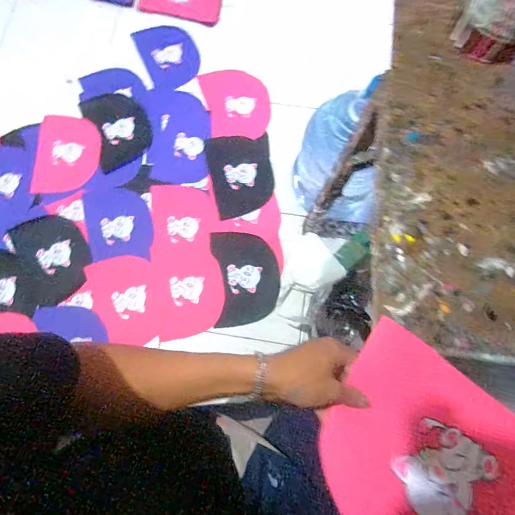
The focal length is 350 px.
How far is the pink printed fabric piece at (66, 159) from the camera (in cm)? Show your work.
Edges: (62, 115), (62, 193)
Real span: about 25.7 cm
Span in pixels = 193 - 115 = 78 px
Distance from the camera = focal length * real span / span in pixels = 350 * 25.7 / 78 = 115.3 cm
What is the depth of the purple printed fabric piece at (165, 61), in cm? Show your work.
Edges: (156, 26), (182, 85)
Real span: about 23.3 cm
Span in pixels = sqrt((182 - 156)^2 + (85 - 26)^2) = 64 px
Distance from the camera = focal length * real span / span in pixels = 350 * 23.3 / 64 = 127.4 cm
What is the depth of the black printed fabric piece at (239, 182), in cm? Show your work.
Edges: (230, 136), (243, 215)
Real span: about 26.1 cm
Span in pixels = sqrt((243 - 230)^2 + (215 - 136)^2) = 80 px
Distance from the camera = focal length * real span / span in pixels = 350 * 26.1 / 80 = 114.2 cm
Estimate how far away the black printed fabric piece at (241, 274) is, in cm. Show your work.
Edges: (243, 233), (243, 325)
Real span: about 27.8 cm
Span in pixels = 325 - 233 = 92 px
Distance from the camera = focal length * real span / span in pixels = 350 * 27.8 / 92 = 105.8 cm
